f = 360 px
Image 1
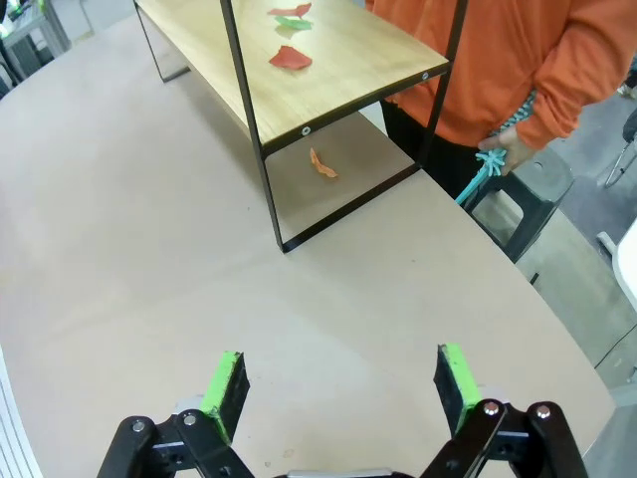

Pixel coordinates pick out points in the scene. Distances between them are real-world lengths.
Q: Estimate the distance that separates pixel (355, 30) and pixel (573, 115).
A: Approximately 399 mm
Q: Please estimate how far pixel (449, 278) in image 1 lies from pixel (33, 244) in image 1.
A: Approximately 548 mm
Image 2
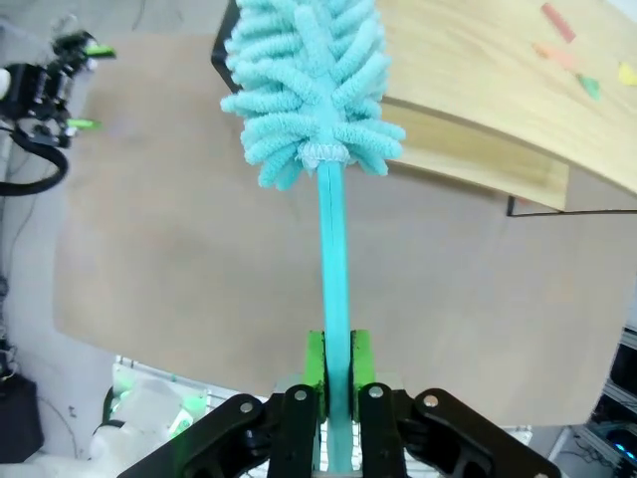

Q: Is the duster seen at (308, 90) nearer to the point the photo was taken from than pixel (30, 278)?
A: Yes
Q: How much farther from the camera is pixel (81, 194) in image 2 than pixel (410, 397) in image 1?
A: 241 mm
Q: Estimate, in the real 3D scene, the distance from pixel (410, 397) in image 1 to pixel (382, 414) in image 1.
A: Approximately 31 mm
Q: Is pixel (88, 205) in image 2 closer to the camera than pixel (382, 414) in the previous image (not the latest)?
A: No
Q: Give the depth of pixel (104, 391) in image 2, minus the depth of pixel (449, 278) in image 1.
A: 1130 mm
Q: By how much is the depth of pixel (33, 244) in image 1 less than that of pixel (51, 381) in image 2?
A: 1097 mm
